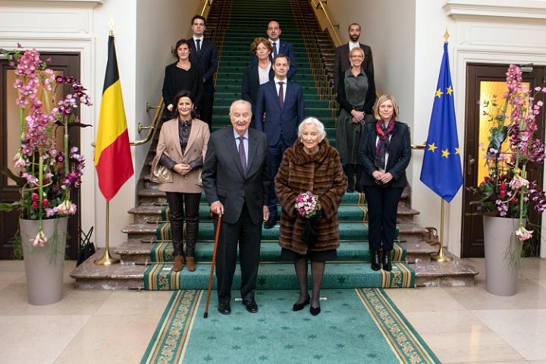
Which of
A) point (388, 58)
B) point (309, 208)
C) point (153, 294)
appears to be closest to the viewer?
point (309, 208)

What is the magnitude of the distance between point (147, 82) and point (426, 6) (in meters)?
3.64

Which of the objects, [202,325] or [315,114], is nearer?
[202,325]

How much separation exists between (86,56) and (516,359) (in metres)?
5.36

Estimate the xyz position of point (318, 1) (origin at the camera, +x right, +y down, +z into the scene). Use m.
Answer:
(1.11, -4.46, 12.25)

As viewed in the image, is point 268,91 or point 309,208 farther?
point 268,91

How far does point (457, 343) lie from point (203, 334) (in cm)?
191

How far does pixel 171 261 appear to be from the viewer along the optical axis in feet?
17.0

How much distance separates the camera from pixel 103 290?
15.9 ft

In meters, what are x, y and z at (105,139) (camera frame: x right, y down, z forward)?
(-1.75, -0.45, 5.16)

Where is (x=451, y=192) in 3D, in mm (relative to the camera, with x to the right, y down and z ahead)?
(1964, 113, 5457)

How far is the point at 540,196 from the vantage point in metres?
4.79

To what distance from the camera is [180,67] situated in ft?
18.5

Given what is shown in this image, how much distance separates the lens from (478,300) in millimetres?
4656

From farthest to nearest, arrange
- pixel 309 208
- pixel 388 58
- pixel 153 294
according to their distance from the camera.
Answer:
pixel 388 58, pixel 153 294, pixel 309 208

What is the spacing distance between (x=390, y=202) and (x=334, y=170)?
3.45ft

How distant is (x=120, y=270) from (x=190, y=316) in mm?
1243

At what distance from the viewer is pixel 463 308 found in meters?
4.45

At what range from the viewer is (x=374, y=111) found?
191 inches

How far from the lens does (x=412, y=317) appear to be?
4191 mm

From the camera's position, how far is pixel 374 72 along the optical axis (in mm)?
7766

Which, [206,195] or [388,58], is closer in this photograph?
[206,195]

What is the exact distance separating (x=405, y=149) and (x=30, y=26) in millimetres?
4533
